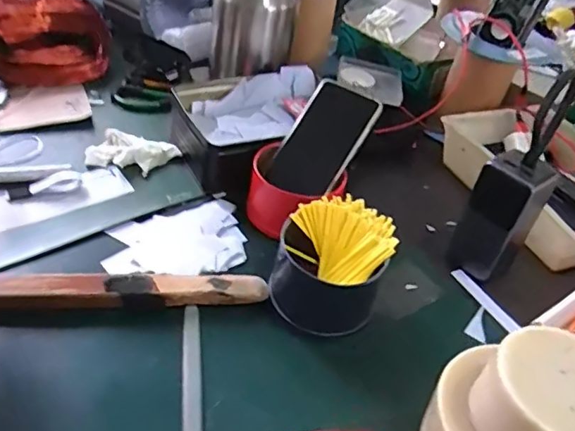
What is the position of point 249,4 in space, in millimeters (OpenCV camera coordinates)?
(-52, -289, 720)

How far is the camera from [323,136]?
614mm

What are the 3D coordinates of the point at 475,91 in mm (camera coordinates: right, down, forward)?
(259, -171, 757)

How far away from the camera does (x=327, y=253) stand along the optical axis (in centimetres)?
50.4

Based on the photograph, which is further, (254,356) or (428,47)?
(428,47)

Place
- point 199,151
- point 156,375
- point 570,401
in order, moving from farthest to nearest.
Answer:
point 199,151 > point 156,375 > point 570,401

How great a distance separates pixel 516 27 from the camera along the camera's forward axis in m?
0.717

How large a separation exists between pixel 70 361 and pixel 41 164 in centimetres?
27.7

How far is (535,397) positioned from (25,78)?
74.7 centimetres

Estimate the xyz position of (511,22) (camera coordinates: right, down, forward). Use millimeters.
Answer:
(291, -251, 715)

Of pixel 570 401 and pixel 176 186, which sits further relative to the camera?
pixel 176 186

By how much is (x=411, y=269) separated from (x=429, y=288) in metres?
0.027

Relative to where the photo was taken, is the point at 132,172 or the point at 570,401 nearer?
the point at 570,401

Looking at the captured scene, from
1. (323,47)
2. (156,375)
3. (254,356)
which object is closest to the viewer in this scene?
(156,375)

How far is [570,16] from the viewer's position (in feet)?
3.812

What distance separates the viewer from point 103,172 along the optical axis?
2.042ft

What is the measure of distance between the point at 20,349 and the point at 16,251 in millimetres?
112

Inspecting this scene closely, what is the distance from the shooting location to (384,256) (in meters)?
0.481

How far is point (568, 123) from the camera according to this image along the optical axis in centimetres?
73.2

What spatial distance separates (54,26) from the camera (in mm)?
785

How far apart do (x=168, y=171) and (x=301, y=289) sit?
0.248 metres

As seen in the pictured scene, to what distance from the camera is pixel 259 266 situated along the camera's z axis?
554 mm

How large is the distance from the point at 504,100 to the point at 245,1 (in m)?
0.395
